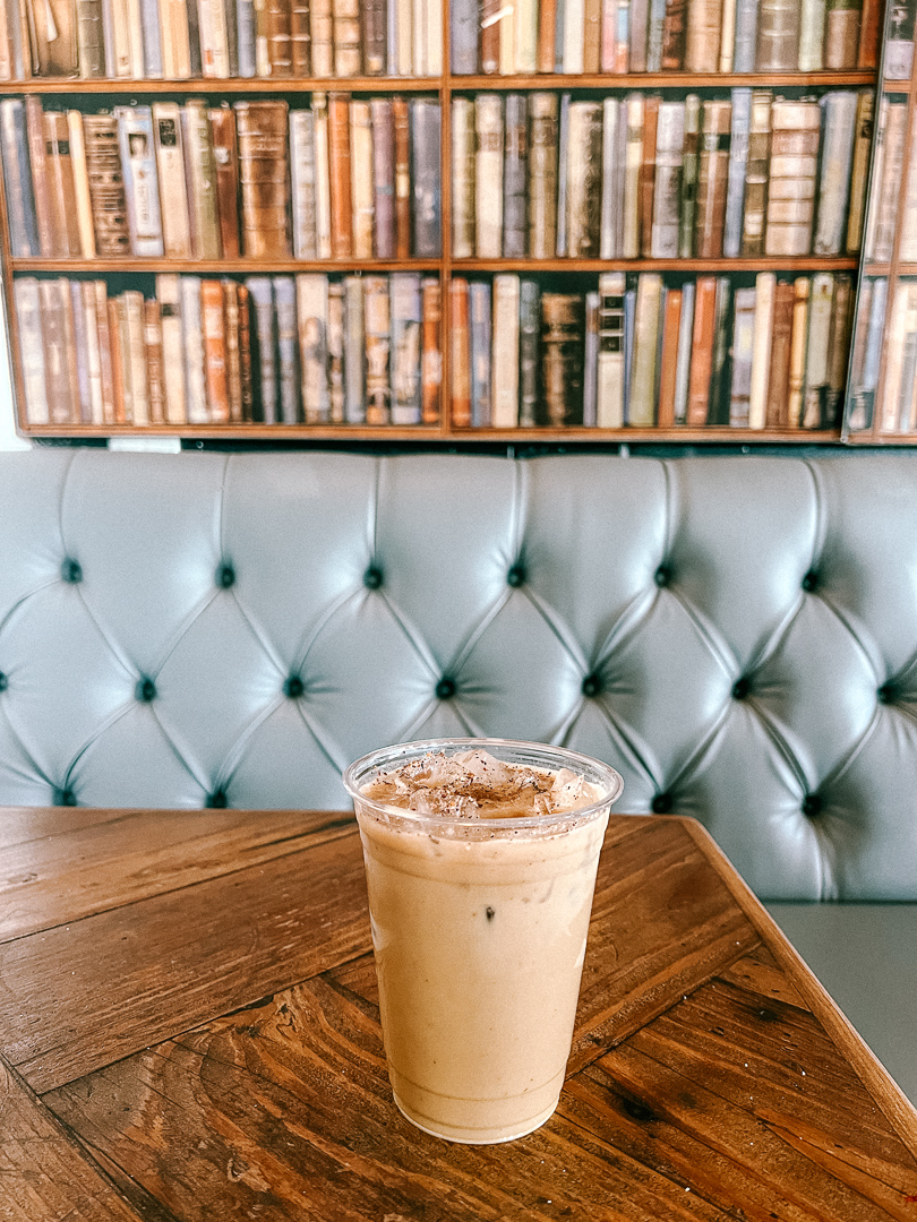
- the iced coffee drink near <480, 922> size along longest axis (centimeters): 13.5
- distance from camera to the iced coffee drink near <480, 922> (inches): 15.3
